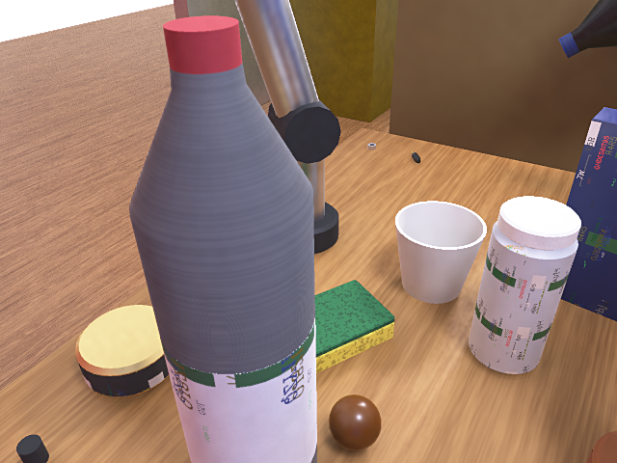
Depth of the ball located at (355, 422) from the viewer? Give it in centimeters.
36.5

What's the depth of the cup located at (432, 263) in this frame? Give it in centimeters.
48.5

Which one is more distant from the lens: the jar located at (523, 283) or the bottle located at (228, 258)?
jar

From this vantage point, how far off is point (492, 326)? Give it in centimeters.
42.3

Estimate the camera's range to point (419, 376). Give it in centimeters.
44.4

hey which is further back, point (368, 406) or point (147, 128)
point (147, 128)

